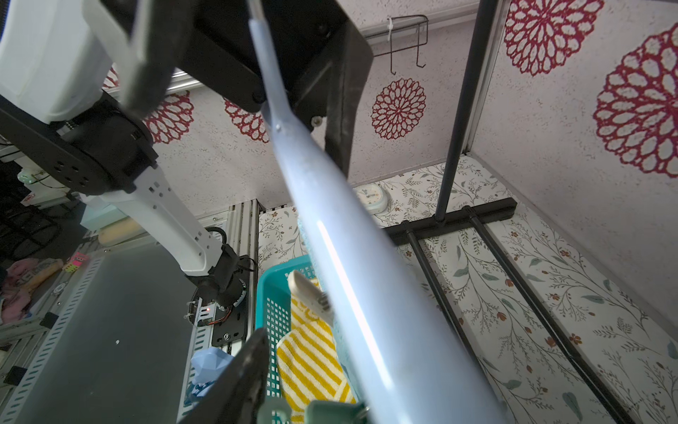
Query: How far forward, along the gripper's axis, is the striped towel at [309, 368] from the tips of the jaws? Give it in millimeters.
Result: 171 mm.
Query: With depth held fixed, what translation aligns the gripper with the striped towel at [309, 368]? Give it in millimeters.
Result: 45 mm left, 300 mm down.
